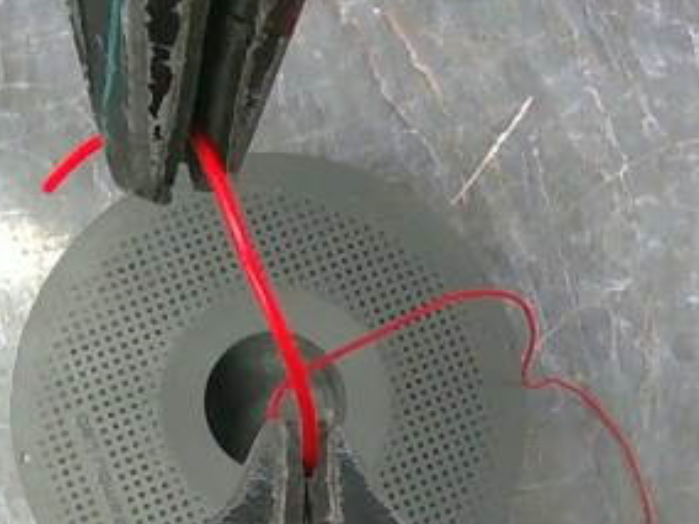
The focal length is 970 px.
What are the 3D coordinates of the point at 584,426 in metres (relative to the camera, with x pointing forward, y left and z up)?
(0.453, -0.111, -0.078)

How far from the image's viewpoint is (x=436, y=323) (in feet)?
1.261

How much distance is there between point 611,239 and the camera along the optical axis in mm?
474

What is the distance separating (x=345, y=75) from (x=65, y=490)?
23.7 centimetres

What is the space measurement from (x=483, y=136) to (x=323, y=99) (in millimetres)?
80

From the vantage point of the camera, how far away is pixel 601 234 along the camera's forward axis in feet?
1.555

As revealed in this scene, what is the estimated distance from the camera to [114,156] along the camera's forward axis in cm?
12.4

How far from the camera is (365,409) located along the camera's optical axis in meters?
0.373

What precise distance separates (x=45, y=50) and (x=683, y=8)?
12.55 inches

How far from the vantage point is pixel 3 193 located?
0.436 metres

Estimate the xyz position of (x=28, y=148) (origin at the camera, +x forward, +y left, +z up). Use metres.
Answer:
(0.442, 0.148, 0.052)

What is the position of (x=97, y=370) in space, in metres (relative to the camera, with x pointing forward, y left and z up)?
(0.361, 0.096, -0.041)

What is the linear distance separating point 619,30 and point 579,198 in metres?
0.091

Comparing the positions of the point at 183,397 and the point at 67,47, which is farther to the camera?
the point at 67,47

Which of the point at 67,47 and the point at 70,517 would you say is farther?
the point at 67,47

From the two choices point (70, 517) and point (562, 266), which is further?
point (562, 266)

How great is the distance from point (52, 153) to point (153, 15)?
0.365m

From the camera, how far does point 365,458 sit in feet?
1.210

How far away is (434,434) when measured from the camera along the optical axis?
0.375 metres

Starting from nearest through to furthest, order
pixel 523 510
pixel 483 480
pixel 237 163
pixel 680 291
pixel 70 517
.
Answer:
pixel 237 163, pixel 70 517, pixel 483 480, pixel 523 510, pixel 680 291

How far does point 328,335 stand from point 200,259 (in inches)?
2.29

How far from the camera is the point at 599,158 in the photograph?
48.2 centimetres

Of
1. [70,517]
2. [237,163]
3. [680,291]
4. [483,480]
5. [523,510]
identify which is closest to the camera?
[237,163]
